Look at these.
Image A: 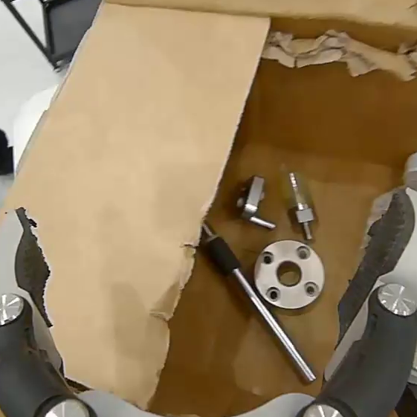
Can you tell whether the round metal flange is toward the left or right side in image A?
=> Right
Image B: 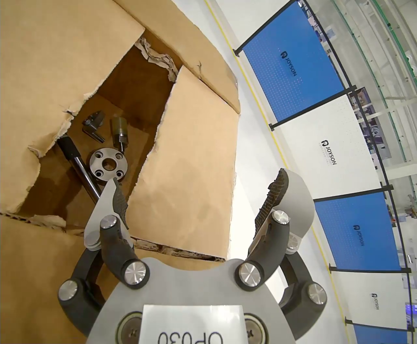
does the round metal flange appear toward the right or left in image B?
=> Left
